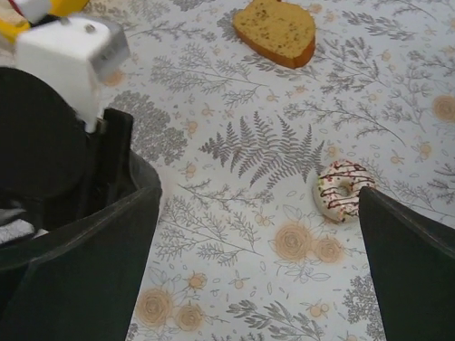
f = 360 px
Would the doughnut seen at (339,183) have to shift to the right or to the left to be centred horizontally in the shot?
Left.
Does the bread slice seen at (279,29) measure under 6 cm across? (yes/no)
No.
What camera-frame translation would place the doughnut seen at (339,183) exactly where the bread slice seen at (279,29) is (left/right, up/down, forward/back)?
6.4 cm left, 20.2 cm up, 7.8 cm forward.
